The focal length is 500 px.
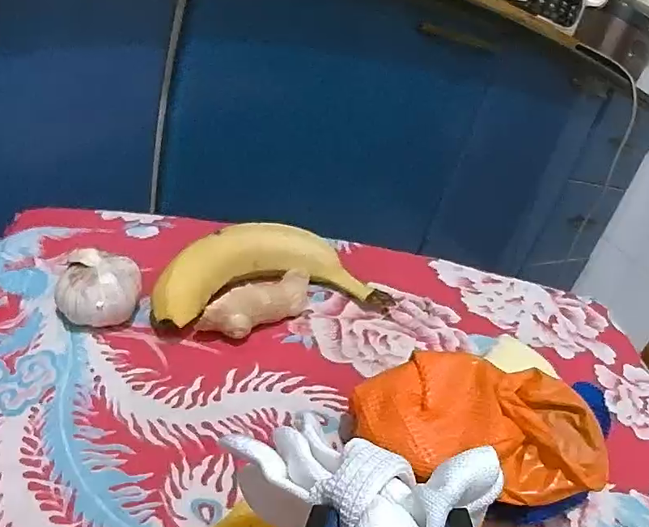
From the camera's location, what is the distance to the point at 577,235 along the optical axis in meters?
1.193

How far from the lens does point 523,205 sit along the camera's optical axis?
0.967m

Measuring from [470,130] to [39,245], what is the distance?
2.077 feet

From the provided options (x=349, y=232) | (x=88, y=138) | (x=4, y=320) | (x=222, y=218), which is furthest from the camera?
(x=349, y=232)

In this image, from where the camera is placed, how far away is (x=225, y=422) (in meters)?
0.239

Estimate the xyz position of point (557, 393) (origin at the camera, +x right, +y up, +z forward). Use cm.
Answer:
(11.7, -6.2, 22.6)

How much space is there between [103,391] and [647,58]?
145.3cm

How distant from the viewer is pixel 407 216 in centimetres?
79.7

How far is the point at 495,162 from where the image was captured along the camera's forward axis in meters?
0.836

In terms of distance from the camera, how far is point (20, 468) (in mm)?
190

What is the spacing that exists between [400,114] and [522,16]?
24.2 centimetres

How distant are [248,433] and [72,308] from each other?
13.1cm

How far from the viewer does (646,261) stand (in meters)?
1.213

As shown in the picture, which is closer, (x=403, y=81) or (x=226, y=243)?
(x=226, y=243)

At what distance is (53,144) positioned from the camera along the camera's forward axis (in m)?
0.438

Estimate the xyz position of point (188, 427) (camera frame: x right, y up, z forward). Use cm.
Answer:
(-7.0, -7.8, 23.3)

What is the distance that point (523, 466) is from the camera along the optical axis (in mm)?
202

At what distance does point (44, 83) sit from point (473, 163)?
2.134ft

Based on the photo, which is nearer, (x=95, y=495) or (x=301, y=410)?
(x=95, y=495)

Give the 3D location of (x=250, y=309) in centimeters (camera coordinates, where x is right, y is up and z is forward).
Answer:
(-4.4, -2.7, 29.7)

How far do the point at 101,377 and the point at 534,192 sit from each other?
3.030 ft

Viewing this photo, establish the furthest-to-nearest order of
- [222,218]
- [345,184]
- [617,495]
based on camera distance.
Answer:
[345,184] > [222,218] > [617,495]

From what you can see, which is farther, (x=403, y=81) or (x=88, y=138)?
(x=403, y=81)
